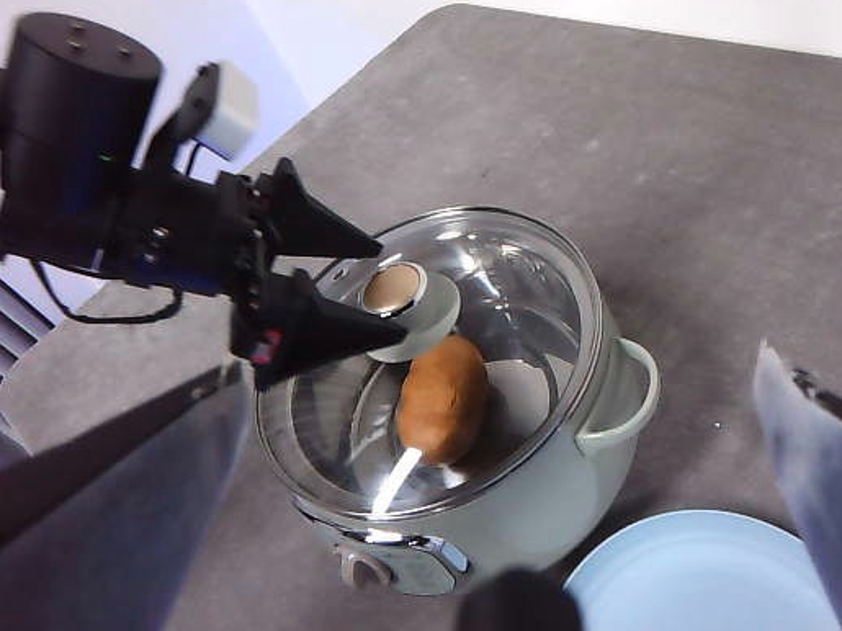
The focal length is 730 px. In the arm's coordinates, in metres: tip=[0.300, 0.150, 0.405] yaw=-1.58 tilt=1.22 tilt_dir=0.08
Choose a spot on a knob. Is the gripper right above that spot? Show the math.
Knob: at (398, 290)
Spot straight below the gripper: below the image
Gap right in the image ~ -0.116 m
Gap up in the image ~ 0.234 m
Image right, in the arm's axes = (cos(yaw), sin(yaw)) = (cos(-1.58), sin(-1.58)) = (-0.009, -1.000)
Image up, in the arm's axes = (-sin(yaw), cos(yaw)) = (1.000, -0.009)
Move = gap right * image right + gap up * image up = -0.116 * (-0.009, -1.000) + 0.234 * (1.000, -0.009) = (0.235, 0.114) m
Goal = tip + move = (0.300, 0.150) + (0.235, 0.114) = (0.535, 0.264) m
Length of the move = sqrt(0.235**2 + 0.114**2) = 0.261 m
Lined up (within 0.02 m)? 0.261 >= 0.02, so no
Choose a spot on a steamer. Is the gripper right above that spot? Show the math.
Steamer: at (530, 484)
Spot straight below the gripper: below the image
Gap right in the image ~ -0.052 m
Gap up in the image ~ 0.139 m
Image right, in the arm's axes = (cos(yaw), sin(yaw)) = (cos(-1.58), sin(-1.58)) = (-0.009, -1.000)
Image up, in the arm's axes = (-sin(yaw), cos(yaw)) = (1.000, -0.009)
Move = gap right * image right + gap up * image up = -0.052 * (-0.009, -1.000) + 0.139 * (1.000, -0.009) = (0.139, 0.051) m
Goal = tip + move = (0.300, 0.150) + (0.139, 0.051) = (0.439, 0.201) m
Length of the move = sqrt(0.139**2 + 0.051**2) = 0.148 m
Lined up (within 0.02 m)? 0.148 >= 0.02, so no
